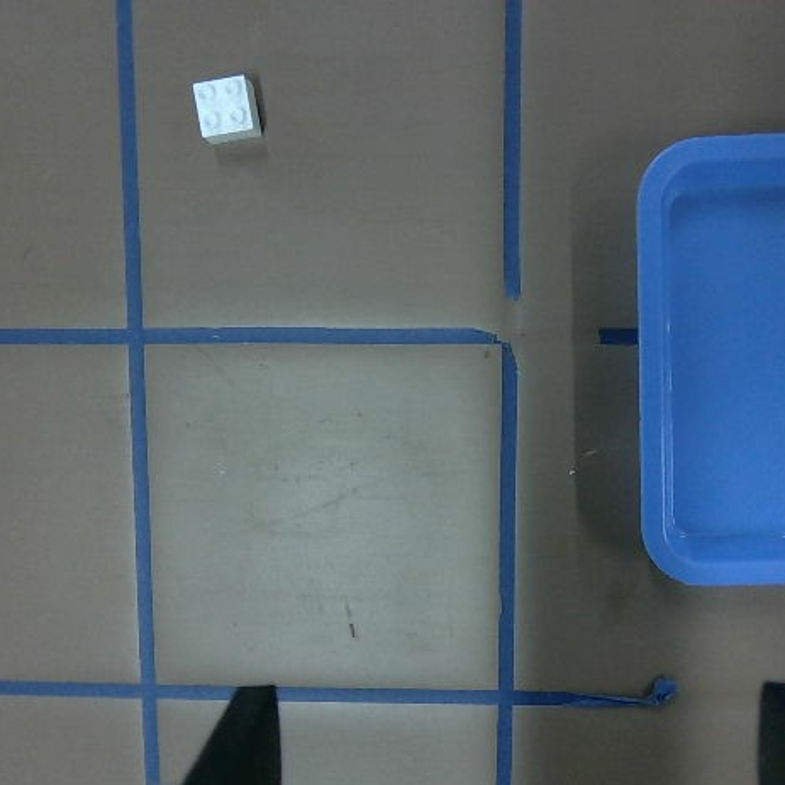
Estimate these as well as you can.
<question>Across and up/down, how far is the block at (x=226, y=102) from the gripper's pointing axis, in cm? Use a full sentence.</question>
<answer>The sideways and vertical offset from the gripper's axis to the block at (x=226, y=102) is 15.8 centimetres to the left and 21.1 centimetres up.</answer>
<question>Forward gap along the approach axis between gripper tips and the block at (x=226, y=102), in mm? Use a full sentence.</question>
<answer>Moving straight along its axis, the tool tip reaches the level of the block at (x=226, y=102) after 345 millimetres.</answer>
